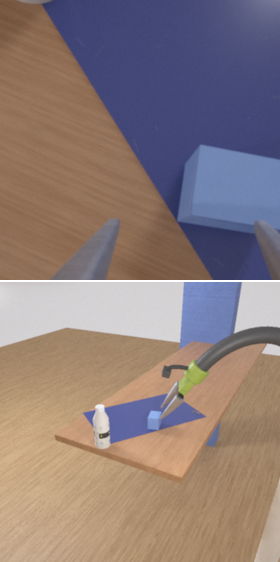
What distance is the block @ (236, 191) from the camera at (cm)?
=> 19.6 centimetres
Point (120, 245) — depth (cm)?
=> 23.2 centimetres
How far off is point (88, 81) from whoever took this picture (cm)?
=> 26.7 centimetres
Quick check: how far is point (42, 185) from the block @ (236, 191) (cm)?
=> 13.2 centimetres
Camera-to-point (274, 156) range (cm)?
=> 25.6 centimetres
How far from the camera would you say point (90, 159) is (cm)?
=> 24.9 centimetres
